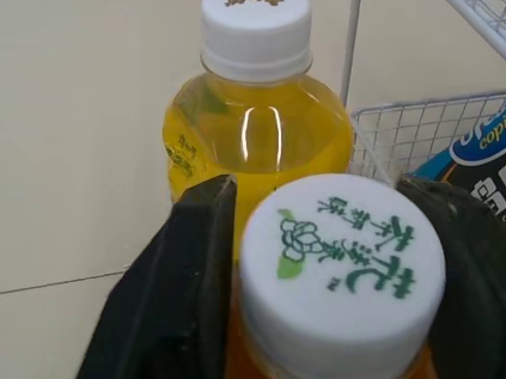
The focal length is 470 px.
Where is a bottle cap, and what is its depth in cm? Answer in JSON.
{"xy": [256, 19], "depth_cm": 11.7}
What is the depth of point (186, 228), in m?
0.08
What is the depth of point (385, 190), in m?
0.07
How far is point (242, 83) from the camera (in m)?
0.12
